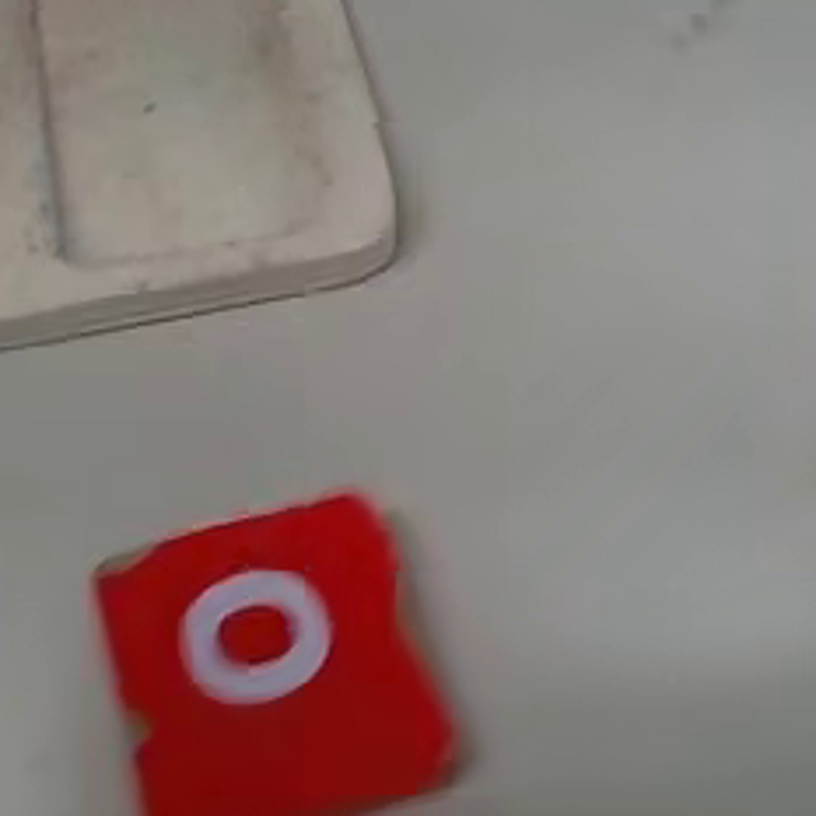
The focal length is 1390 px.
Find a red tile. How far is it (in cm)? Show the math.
Position in the image: (278, 691)
Edges: (129, 717), (407, 632)
Apparent size = sqrt((407 - 129)^2 + (717 - 632)^2) = 291 px
Actual size: about 2.9 cm
Distance = focal length * actual size / apparent size = 1390 * 2.9 / 291 = 13.9 cm
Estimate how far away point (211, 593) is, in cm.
14.2
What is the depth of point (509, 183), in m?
0.177
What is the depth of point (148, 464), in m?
0.158
